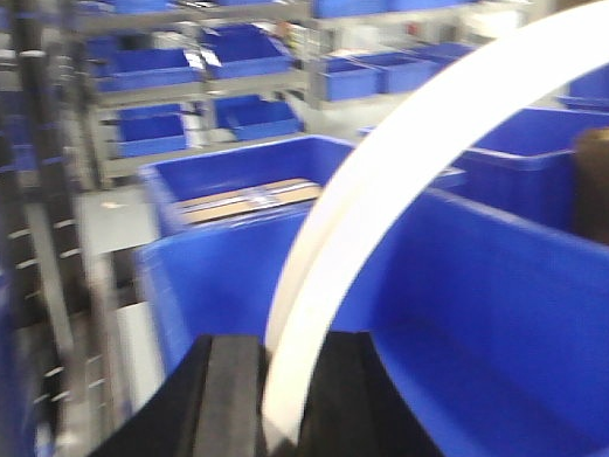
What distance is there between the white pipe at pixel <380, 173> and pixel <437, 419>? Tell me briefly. Close to 47.9 centimetres.
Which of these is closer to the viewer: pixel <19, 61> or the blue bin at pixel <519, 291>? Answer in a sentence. I'd say the blue bin at pixel <519, 291>.
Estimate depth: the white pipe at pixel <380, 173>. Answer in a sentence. Its depth is about 10.3 centimetres.
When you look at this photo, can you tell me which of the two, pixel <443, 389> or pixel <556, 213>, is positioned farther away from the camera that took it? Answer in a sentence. The more distant is pixel <556, 213>.
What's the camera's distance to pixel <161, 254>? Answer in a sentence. That's 60.1 centimetres.
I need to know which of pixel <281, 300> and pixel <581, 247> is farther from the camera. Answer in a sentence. Pixel <581, 247> sits farther back.
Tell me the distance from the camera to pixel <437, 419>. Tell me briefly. Maybe 53.4 centimetres.
